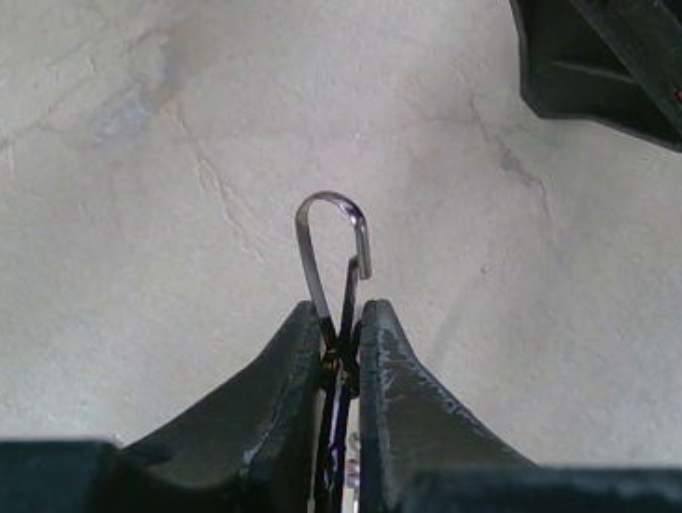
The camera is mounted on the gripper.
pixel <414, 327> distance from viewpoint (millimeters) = 231
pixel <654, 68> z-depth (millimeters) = 148
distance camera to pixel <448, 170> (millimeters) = 239
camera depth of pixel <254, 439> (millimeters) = 83
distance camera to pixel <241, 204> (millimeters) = 241
